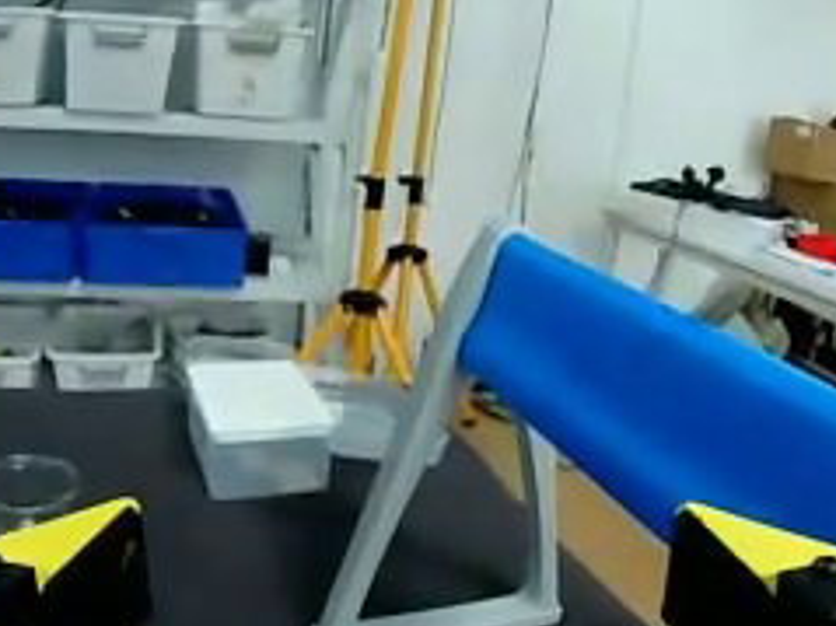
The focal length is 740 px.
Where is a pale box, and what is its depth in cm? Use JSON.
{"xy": [264, 421], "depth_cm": 56.8}
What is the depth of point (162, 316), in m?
2.179
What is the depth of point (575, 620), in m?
0.453
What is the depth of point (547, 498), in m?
0.421
